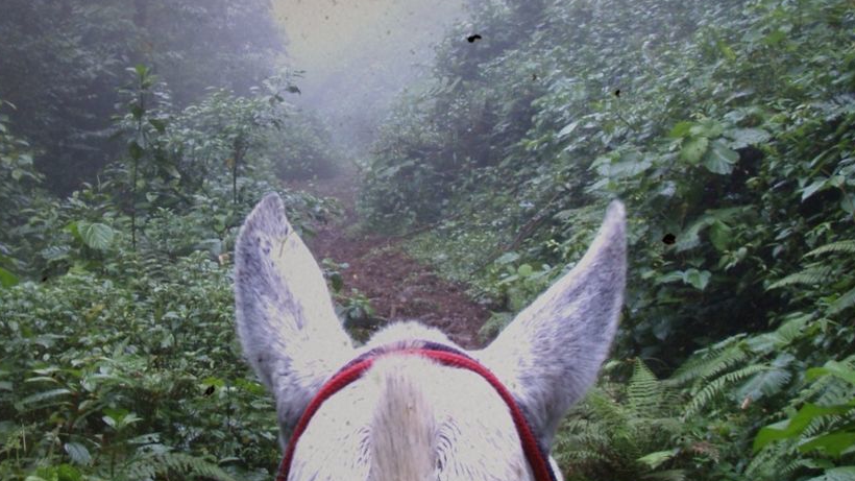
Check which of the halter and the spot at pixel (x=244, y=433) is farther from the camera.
The spot at pixel (x=244, y=433).
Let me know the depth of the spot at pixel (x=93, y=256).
About 74.0 centimetres.
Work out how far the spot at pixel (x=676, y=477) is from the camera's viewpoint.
About 66.1 centimetres.
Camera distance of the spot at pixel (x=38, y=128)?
About 71.8 centimetres.
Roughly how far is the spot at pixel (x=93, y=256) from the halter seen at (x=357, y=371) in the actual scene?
About 32.1 centimetres.
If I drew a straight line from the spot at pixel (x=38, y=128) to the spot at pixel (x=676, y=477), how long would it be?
About 68.0 centimetres.
